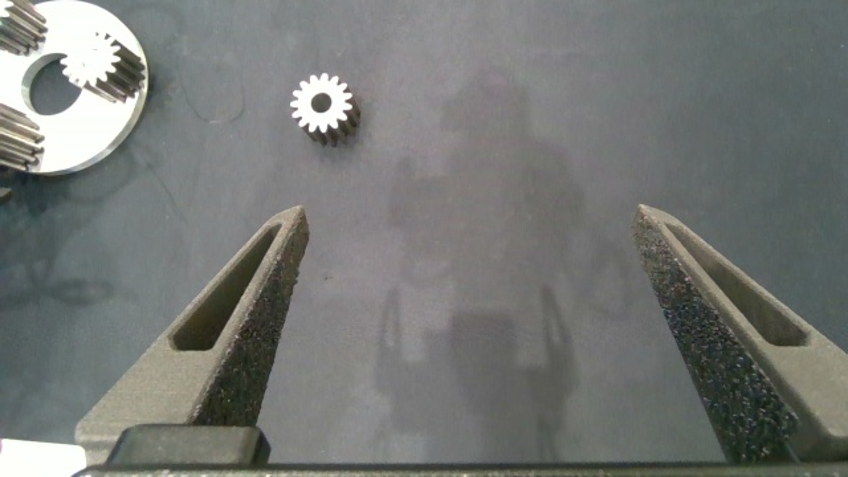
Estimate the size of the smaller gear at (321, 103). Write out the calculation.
Actual size ≈ 4.8 cm
Edge pixels: (301, 83), (352, 134)
Apparent size = √((352 − 301)² + (134 − 83)²) = 72 px
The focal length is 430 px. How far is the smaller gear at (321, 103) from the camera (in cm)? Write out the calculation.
Depth = focal length × actual size / apparent size = 430 × 4.8 / 72 = 28.7 cm
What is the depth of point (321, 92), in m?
0.289
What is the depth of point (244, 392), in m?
0.083
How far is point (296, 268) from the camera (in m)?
0.122
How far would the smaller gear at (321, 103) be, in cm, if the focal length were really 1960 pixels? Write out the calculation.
Depth = focal length × actual size / apparent size = 1960 × 4.8 / 72 = 130.7 cm
